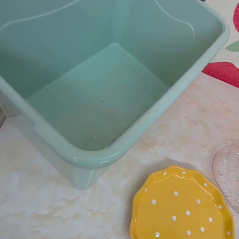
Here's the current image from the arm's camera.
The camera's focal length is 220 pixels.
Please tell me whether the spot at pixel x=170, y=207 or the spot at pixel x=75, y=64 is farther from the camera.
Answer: the spot at pixel x=75, y=64
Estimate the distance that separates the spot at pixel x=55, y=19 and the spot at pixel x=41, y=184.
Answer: 0.26 metres
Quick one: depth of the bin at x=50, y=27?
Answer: 0.40 metres
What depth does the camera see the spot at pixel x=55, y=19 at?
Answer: 0.39 metres
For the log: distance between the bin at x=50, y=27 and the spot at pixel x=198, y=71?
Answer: 0.26 metres
